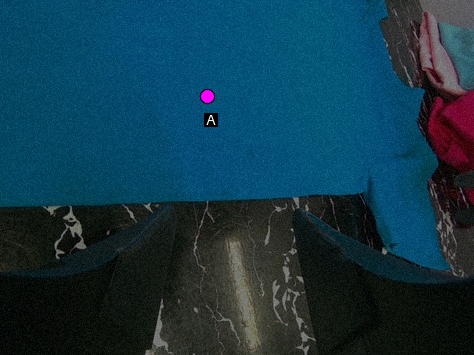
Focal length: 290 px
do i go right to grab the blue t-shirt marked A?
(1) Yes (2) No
2
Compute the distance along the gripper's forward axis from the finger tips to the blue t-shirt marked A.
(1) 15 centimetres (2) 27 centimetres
1
